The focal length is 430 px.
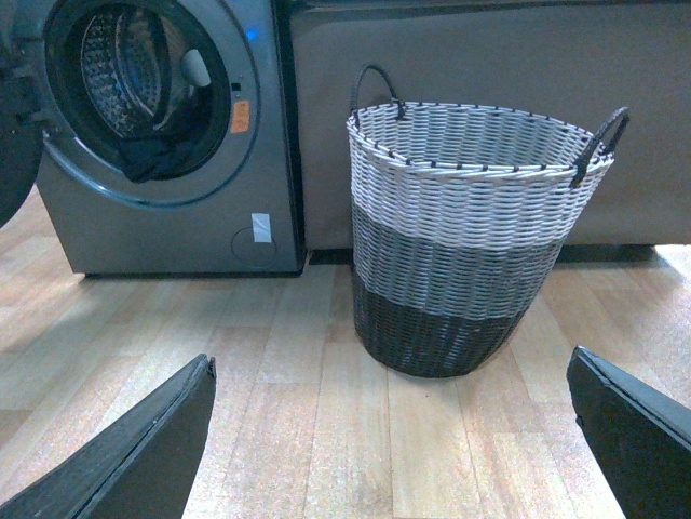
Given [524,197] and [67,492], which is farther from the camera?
[524,197]

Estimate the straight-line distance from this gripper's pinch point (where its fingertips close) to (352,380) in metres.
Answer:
0.749

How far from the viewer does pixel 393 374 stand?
82.4cm

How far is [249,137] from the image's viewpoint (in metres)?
0.865

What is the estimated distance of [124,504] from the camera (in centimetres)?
6.8

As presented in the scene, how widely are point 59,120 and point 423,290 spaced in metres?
0.780

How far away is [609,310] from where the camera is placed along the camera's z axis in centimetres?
94.8

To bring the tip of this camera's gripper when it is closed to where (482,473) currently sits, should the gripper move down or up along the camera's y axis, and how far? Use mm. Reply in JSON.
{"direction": "down", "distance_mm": 286}

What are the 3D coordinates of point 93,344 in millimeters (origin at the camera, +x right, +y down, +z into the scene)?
(-542, 171, 916)

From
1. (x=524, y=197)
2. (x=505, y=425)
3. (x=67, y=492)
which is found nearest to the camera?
(x=67, y=492)

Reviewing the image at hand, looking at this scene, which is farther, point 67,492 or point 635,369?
point 635,369

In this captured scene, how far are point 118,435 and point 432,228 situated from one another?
1.955 feet

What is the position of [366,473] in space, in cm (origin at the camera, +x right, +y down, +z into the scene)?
(3.1, 31.3, 64.3)

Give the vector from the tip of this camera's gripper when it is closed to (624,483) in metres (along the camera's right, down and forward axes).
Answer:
(0.045, 0.019, -0.019)

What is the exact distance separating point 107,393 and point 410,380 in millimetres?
572

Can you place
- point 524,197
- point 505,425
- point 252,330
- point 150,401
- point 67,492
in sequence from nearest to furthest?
point 67,492 < point 150,401 < point 524,197 < point 505,425 < point 252,330

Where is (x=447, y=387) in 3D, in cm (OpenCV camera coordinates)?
(18.9, 22.8, 79.6)

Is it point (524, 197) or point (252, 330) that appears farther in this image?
point (252, 330)

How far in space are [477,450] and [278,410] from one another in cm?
34.0

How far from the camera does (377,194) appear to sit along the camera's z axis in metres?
0.661

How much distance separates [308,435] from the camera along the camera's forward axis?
708mm

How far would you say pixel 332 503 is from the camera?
59.9 cm

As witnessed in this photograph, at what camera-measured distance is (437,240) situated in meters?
0.646

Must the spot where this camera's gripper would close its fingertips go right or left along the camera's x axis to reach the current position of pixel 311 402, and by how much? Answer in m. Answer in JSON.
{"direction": "left", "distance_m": 0.070}

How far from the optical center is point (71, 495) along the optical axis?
0.061 metres

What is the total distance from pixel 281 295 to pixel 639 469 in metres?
0.986

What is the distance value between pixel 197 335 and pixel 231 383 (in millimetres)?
170
